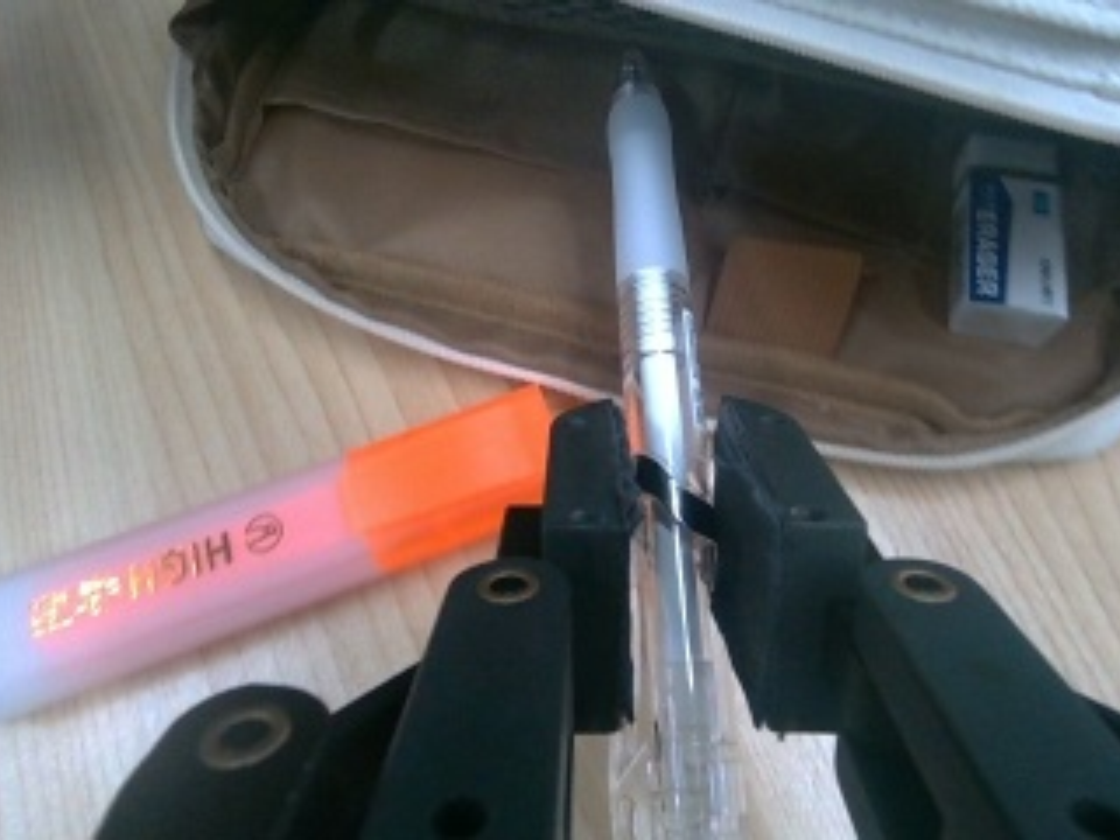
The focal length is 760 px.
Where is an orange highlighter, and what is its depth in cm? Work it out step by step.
Pixel: (120, 603)
Edges: (217, 503), (260, 621)
Apparent size = sqrt((260 - 217)**2 + (621 - 503)**2) = 126 px
Actual size ~ 2.3 cm
Depth = focal length * actual size / apparent size = 760 * 2.3 / 126 = 13.9 cm
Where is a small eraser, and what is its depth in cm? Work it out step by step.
Pixel: (789, 281)
Edges: (718, 279), (849, 306)
Apparent size = sqrt((849 - 718)**2 + (306 - 279)**2) = 134 px
Actual size ~ 2.5 cm
Depth = focal length * actual size / apparent size = 760 * 2.5 / 134 = 14.2 cm
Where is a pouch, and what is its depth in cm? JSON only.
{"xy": [386, 131], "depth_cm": 17.2}
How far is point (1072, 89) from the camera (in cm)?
9.2
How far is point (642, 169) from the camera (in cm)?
11.5
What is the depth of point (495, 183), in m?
0.167
